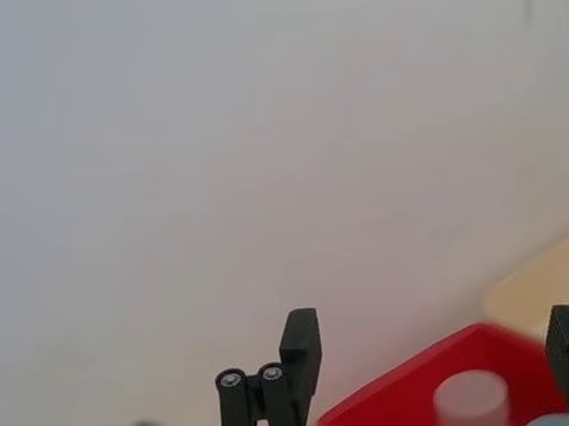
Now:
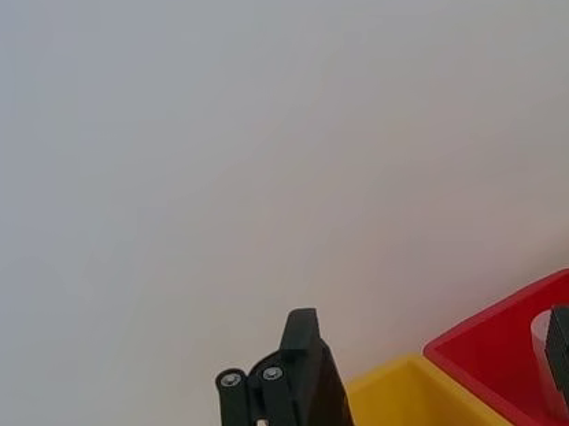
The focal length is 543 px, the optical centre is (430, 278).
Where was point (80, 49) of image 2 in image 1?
out of view
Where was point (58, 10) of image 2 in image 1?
out of view
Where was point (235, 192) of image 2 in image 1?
[81, 247]
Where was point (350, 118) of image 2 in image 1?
[228, 160]
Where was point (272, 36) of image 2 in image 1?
[127, 65]
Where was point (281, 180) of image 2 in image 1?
[142, 231]
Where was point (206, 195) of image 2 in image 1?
[41, 251]
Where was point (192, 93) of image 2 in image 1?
[19, 130]
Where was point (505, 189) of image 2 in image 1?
[410, 236]
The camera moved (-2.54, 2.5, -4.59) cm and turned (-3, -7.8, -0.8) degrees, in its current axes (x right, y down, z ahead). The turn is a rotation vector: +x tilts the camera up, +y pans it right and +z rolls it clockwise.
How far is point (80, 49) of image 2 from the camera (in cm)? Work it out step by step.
Same point in image 1: out of view, so can't triangulate
Depth ≈ 34.3 cm
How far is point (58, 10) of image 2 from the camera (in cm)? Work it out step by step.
Same point in image 1: out of view, so can't triangulate
Depth ≈ 33.2 cm
